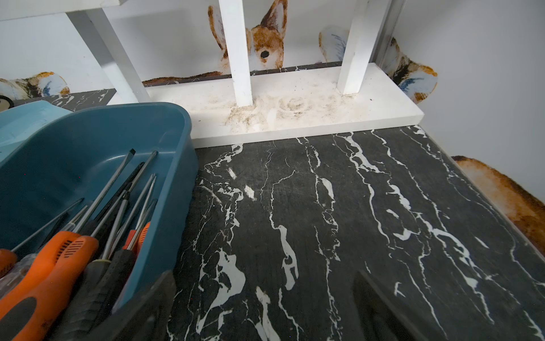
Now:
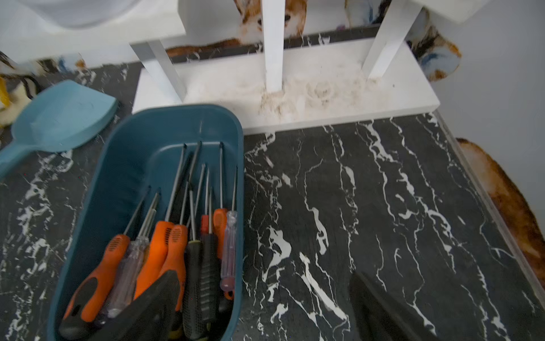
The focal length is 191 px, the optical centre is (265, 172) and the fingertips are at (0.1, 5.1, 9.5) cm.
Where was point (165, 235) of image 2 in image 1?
[59, 249]
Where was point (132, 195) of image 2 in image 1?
[53, 207]
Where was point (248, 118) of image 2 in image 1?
[213, 129]
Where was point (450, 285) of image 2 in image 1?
[489, 340]
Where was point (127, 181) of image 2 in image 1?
[52, 190]
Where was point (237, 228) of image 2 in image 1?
[160, 242]
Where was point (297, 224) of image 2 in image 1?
[257, 246]
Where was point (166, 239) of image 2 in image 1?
[58, 255]
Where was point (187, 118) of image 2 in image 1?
[138, 119]
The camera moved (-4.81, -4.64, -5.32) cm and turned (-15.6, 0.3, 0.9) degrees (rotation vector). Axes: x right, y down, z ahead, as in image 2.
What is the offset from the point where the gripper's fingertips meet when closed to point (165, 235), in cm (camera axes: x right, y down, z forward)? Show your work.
Match in image 1: (59, 249)
Lens distortion: small
Without the rotation = (59, 249) rotated by (15.6, -0.3, -0.9) degrees = (72, 196)
Parallax in x = 72 - 165 = -93 px
Pixels from centre = 72 - 265 = -193 px
Depth = (focal length * move right - pixels from centre * move ahead) / parallax = (191 * (-4.81) - (-193) * (-5.32)) / (-93) = (-918.71 - 1026.76) / (-93) = -1945.47 / (-93) = 20.9 cm
Right of the camera: about -10.9 cm
Down from the camera: about 6.4 cm
Offset = (right, down, depth) - fingertips = (-10.9, 6.4, 20.9) - (0.1, 5.1, 9.5) = (-11.0, 1.3, 11.4) cm
Would the fingertips close on that exact spot? no
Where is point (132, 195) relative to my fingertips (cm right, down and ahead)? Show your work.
Match in image 1: (53, 207)
Lens distortion: small
Without the rotation = (53, 207) rotated by (15.6, -0.3, -0.9) degrees = (54, 158)
Parallax in x = 54 - 132 = -78 px
Pixels from centre = 54 - 265 = -211 px
Depth = (focal length * move right - pixels from centre * move ahead) / parallax = (191 * (-4.81) - (-211) * (-5.32)) / (-78) = (-918.71 - 1122.52) / (-78) = -2041.23 / (-78) = 26.2 cm
Right of the camera: about -18.2 cm
Down from the camera: about 3.0 cm
Offset = (right, down, depth) - fingertips = (-18.2, 3.0, 26.2) - (0.1, 5.1, 9.5) = (-18.3, -2.1, 16.7) cm
Would the fingertips close on that exact spot? no
